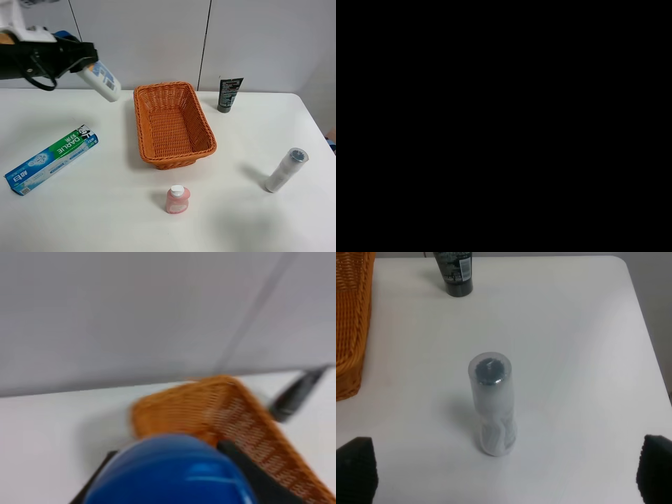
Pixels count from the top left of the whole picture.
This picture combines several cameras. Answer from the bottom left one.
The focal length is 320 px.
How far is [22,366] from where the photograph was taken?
46.7cm

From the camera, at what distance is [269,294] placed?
1.728ft

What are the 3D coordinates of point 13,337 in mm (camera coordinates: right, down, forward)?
(-205, -51, 431)

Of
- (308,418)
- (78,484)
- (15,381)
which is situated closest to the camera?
(78,484)

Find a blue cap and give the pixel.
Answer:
(170, 469)

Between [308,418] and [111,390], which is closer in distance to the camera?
[111,390]

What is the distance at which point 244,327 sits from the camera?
572 mm

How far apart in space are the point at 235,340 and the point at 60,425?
337 mm

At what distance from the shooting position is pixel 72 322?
44.5 cm

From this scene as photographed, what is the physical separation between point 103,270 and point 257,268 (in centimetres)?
23.0

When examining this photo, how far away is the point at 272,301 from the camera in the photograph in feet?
1.775

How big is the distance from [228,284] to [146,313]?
0.428 feet

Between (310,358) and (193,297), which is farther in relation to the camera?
(310,358)

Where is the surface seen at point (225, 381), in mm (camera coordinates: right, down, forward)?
(90, 8, 490)

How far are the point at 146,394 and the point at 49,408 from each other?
154 mm

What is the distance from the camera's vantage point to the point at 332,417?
64.0 cm

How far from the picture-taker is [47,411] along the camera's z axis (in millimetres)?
456

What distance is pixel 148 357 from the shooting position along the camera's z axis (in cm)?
55.2
